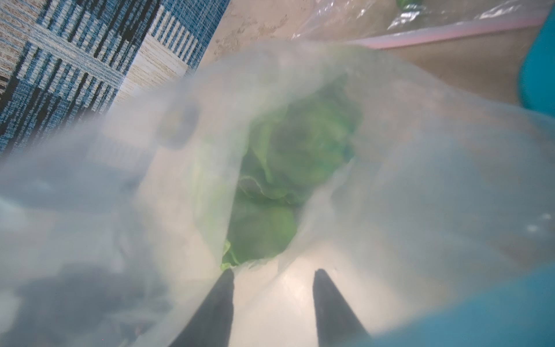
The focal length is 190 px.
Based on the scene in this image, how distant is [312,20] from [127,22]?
421 millimetres

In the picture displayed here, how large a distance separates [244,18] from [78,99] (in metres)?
0.405

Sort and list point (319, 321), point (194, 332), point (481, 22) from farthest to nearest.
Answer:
point (481, 22)
point (319, 321)
point (194, 332)

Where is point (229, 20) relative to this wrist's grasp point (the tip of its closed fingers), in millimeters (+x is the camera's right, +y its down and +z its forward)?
(-107, -382, 363)

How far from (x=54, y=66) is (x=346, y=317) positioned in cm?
62.0

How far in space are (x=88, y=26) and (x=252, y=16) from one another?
338mm

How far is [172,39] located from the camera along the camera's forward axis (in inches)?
19.76

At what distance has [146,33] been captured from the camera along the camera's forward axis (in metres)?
0.463

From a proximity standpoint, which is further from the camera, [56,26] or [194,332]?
[56,26]

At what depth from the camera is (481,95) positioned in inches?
6.57

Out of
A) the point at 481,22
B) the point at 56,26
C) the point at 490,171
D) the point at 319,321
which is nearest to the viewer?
the point at 319,321

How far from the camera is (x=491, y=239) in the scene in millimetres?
142

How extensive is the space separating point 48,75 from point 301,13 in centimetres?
50.9

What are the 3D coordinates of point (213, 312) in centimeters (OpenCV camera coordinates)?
(-2.2, 4.8, 7.1)

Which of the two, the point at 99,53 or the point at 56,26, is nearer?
the point at 56,26

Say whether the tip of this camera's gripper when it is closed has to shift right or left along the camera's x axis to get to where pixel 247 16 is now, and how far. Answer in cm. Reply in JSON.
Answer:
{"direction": "left", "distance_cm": 6.0}

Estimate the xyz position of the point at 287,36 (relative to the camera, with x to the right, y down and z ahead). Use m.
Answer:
(0.022, -0.211, 0.326)

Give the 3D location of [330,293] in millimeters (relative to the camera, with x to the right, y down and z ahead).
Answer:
(24, 49, 85)

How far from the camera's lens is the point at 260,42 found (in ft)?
1.198

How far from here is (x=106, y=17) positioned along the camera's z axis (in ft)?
1.349

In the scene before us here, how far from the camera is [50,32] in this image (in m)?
0.372

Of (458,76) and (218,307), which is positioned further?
(458,76)

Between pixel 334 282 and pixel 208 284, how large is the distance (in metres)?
0.154

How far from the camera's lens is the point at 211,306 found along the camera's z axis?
7.2cm

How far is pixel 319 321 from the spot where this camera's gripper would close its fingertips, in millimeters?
25

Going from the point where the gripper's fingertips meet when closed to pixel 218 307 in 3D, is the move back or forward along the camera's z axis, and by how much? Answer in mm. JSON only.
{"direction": "back", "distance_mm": 19}

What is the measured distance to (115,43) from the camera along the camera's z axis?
1.429 ft
